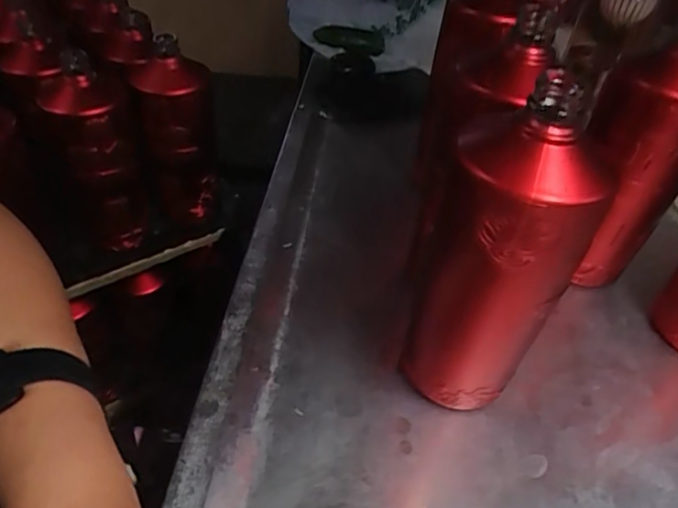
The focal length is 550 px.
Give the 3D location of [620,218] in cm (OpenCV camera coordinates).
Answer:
(22.6, -2.9, 44.5)

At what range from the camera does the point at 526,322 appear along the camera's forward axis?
31.0 cm

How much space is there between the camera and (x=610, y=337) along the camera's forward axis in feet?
1.482

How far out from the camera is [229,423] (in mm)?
342

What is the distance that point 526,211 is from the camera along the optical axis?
26.0 cm

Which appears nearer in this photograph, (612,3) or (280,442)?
(280,442)

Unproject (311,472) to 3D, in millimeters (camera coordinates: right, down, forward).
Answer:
(-17, 131, 333)

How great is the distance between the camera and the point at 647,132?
39.2 cm

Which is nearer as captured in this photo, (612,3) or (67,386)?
(67,386)

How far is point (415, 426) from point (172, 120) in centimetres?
39.8

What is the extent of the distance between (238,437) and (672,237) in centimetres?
48.4

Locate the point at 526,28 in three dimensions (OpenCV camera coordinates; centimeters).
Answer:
(12.3, -14.8, 36.5)

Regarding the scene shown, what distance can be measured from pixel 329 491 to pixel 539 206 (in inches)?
7.92

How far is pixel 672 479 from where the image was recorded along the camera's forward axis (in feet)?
1.174

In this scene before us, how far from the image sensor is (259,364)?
38.0 centimetres

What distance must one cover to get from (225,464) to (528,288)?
19.8cm

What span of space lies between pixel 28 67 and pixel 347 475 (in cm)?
53.6

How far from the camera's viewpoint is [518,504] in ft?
1.087

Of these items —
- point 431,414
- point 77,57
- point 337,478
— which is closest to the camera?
point 337,478

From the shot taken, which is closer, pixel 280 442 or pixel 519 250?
pixel 519 250

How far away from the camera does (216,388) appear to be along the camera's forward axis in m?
0.359

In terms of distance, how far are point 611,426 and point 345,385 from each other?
0.185m

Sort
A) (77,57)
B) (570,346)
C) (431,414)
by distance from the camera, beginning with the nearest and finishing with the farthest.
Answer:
(431,414), (570,346), (77,57)
